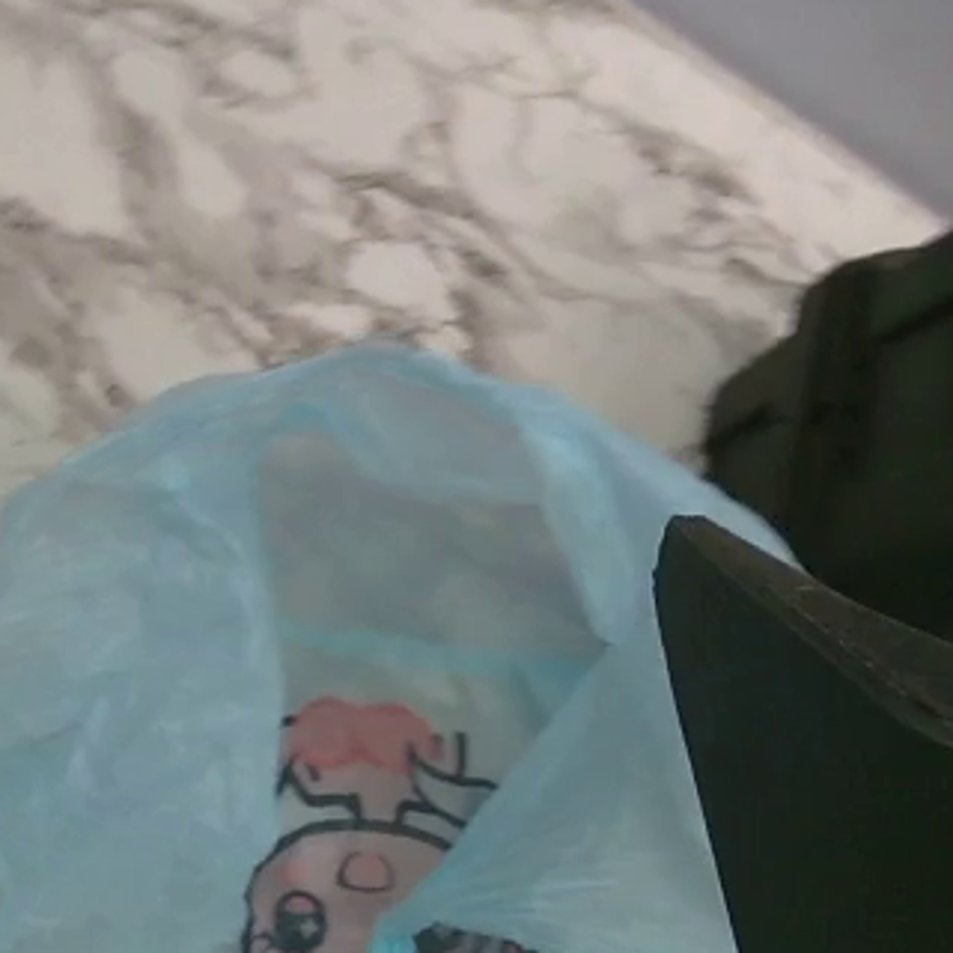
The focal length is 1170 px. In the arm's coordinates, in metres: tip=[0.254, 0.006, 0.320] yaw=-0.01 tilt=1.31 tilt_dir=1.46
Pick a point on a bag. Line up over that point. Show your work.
Bag: at (305, 799)
Where the gripper would land: (34, 781)
Error right in the picture ≈ 0.103 m
Error up in the picture ≈ -0.002 m
Picture right, in the arm's axes = (cos(yaw), sin(yaw)) = (cos(-0.01), sin(-0.01)) = (1.000, -0.010)
Picture up, in the arm's axes = (-sin(yaw), cos(yaw)) = (0.010, 1.000)
Move = error right × picture right + error up × picture up = 0.103 × (1.000, -0.010) + (-0.002) × (0.010, 1.000) = (0.103, -0.003) m
New position = tip + move = (0.254, 0.006) + (0.103, -0.003) = (0.357, 0.003) m
Length of the move = √(0.103² + (-0.003)²) = 0.103 m
Lined up already (within 0.02 m)? 0.103 ≥ 0.02, so no
